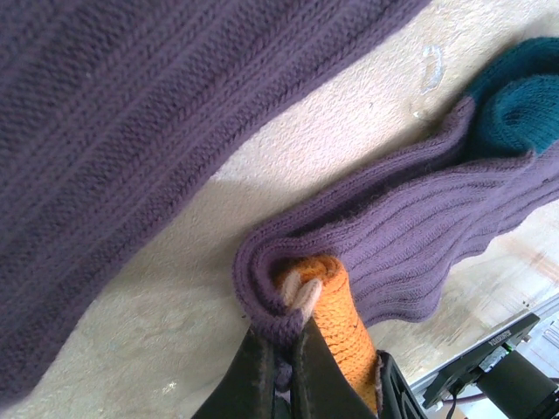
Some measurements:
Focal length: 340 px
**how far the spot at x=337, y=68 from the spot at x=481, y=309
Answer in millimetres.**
300 mm

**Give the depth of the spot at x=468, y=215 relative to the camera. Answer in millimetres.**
124 mm

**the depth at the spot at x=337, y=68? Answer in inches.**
2.5 in

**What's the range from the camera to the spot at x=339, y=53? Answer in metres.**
0.060 m

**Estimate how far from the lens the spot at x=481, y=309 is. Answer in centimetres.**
28.7 cm

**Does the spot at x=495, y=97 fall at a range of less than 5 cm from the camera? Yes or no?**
no

